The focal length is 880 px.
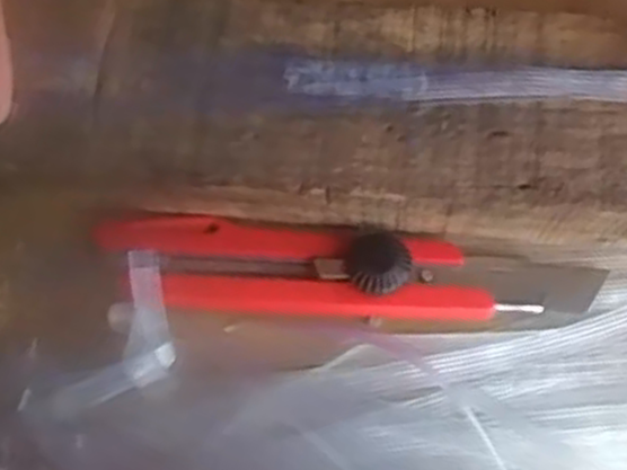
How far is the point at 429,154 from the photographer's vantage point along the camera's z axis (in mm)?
270

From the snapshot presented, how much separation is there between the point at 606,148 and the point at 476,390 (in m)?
0.09

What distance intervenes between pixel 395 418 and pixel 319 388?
2.7 cm

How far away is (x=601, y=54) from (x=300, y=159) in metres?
0.10

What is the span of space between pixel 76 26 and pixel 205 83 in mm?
49

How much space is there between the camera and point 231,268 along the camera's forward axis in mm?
304

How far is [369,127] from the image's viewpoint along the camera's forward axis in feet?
0.90

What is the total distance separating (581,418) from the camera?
0.30m

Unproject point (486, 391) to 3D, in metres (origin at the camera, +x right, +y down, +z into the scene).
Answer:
(0.058, 0.052, 0.297)

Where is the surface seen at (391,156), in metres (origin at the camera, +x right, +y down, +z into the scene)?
(0.025, -0.025, 0.271)

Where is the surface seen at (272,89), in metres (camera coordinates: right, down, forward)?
(-0.013, -0.047, 0.279)

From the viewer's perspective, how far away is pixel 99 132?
0.28 meters

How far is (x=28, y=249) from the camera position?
323 mm

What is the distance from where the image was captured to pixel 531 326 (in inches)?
12.05

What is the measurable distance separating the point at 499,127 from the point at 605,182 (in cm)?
3.6

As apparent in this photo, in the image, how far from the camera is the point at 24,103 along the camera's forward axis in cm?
28.1

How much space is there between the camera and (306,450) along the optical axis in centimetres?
29.2
